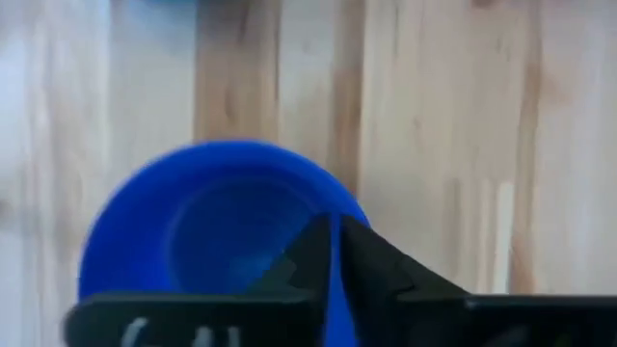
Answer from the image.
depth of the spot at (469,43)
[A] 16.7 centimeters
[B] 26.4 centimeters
A
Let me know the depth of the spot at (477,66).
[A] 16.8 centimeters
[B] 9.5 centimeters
A
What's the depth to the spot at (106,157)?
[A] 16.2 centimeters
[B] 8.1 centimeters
A
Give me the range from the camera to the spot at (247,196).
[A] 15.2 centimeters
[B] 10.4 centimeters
A
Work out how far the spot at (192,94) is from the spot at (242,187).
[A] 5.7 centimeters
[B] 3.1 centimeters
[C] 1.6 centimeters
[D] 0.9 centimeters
A
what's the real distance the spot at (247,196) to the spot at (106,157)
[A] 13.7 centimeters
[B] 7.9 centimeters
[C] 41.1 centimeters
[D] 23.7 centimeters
B
